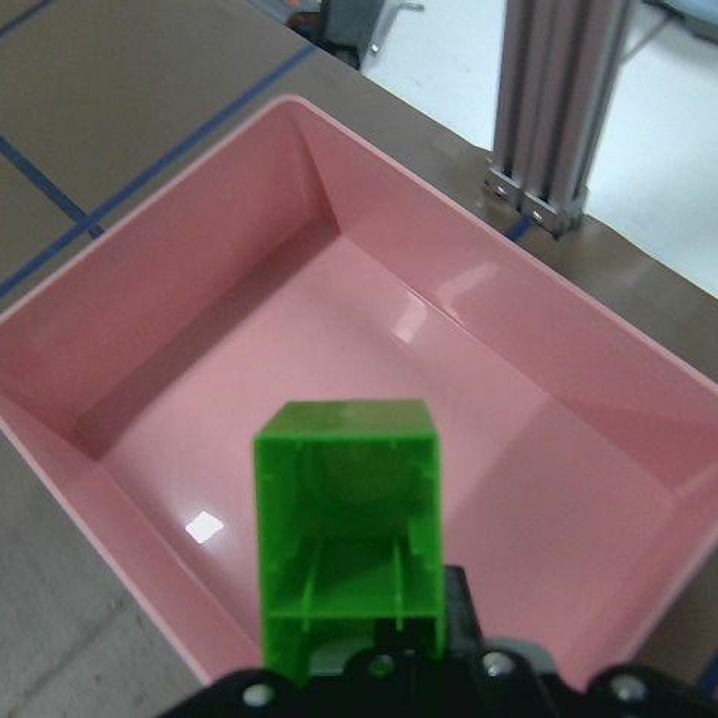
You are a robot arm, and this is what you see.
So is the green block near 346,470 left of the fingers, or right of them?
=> I'm going with left.
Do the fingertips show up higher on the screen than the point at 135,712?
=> Yes.
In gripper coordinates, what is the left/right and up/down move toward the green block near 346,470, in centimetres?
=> Move 1.7 centimeters to the left and 3.1 centimeters up.
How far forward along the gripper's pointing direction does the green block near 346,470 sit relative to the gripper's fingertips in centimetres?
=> Looks like 0.8 centimeters.
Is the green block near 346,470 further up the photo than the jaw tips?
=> Yes.
